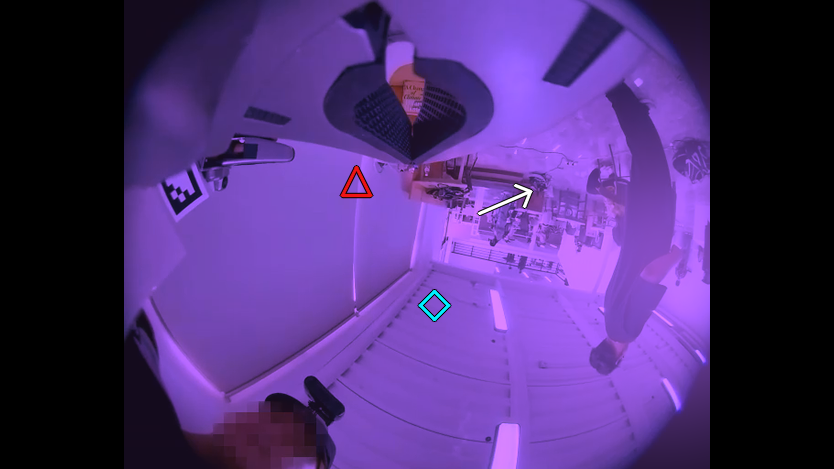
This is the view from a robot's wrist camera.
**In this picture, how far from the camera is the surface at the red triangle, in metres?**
About 1.30 meters.

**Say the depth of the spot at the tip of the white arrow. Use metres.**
About 2.70 meters.

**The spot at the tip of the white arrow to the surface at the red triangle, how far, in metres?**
About 3.67 meters.

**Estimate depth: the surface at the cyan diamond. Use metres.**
About 2.43 meters.

